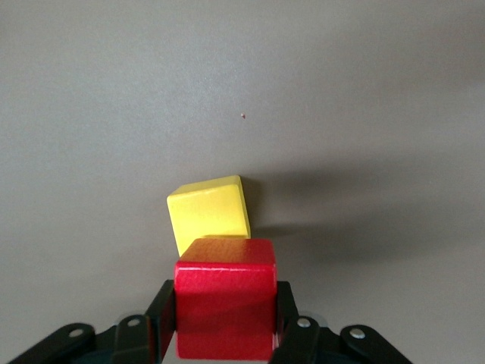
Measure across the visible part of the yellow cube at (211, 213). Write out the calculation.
Physical span: about 5.2 cm
Endpoints: (171, 223), (246, 206)
Apparent span = sqrt((246 - 171)^2 + (223 - 206)^2) = 77 px
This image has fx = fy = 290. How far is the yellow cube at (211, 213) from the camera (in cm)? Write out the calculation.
Depth = focal length * physical span / apparent span = 290 * 5.2 / 77 = 19.6 cm
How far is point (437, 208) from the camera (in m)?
0.240
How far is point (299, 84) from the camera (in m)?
0.221
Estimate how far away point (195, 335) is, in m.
0.146
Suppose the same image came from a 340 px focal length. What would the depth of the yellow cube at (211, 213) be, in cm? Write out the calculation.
Depth = focal length * physical span / apparent span = 340 * 5.2 / 77 = 23.0 cm
